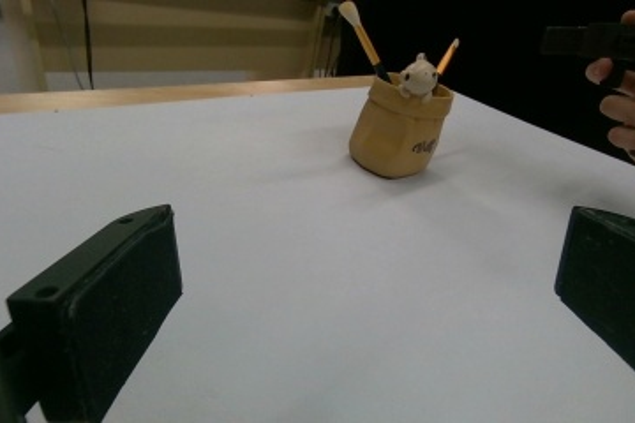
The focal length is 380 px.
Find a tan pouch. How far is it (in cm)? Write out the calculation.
Pixel: (399, 122)
Edges: (362, 112), (438, 140)
Apparent size = sqrt((438 - 362)^2 + (140 - 112)^2) = 81 px
Physical size: about 7.3 cm
Distance = focal length * physical size / apparent size = 380 * 7.3 / 81 = 34.2 cm
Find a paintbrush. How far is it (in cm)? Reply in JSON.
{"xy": [371, 53], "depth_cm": 31.5}
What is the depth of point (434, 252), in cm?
26.9
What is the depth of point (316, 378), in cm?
17.1
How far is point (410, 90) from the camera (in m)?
0.30
